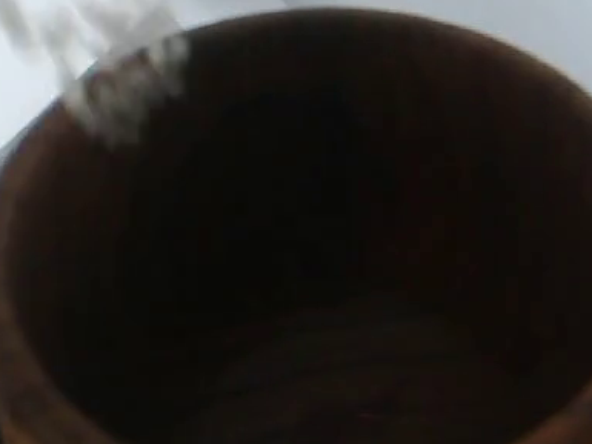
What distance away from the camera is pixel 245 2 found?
536mm

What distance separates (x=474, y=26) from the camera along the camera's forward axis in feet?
1.822

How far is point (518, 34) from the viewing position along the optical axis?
55.3 cm

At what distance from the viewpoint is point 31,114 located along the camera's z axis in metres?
0.475

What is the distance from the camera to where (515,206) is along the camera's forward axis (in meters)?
0.105

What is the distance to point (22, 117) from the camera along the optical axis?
0.468 metres

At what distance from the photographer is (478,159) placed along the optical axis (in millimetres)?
106

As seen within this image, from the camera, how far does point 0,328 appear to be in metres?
0.073

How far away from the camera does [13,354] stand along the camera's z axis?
0.072m
